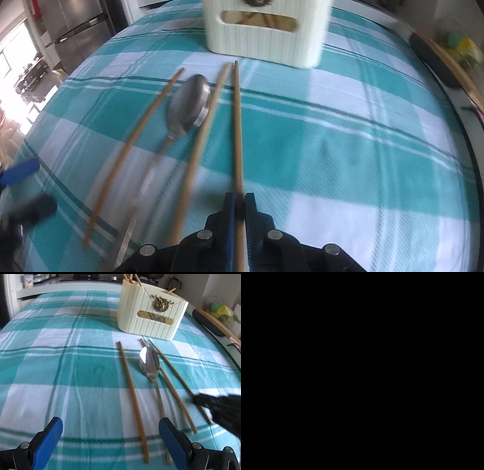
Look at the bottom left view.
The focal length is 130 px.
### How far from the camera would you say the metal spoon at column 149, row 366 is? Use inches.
~8.9in

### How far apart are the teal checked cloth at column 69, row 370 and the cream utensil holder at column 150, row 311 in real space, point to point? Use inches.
~8.7in

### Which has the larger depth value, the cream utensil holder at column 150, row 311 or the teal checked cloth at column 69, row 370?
the cream utensil holder

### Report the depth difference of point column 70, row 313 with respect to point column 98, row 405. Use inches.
~7.4in

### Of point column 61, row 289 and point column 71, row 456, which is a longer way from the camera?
point column 61, row 289

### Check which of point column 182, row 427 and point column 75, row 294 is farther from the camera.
point column 75, row 294

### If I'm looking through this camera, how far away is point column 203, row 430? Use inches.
~6.6in

